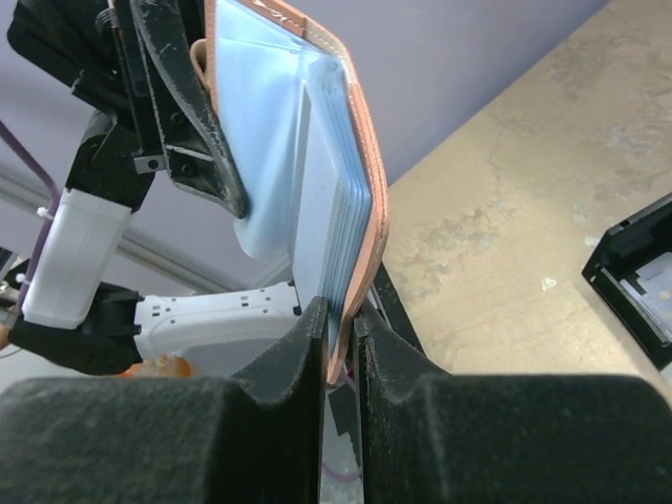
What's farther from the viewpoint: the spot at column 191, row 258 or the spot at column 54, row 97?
spot at column 191, row 258

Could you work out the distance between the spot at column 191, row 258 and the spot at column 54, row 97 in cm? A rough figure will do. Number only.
36

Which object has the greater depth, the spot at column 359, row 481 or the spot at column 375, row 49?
spot at column 375, row 49

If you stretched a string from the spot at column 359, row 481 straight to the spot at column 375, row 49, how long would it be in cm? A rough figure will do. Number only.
62

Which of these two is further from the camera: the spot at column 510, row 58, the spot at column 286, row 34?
spot at column 510, row 58

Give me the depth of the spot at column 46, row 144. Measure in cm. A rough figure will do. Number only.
60

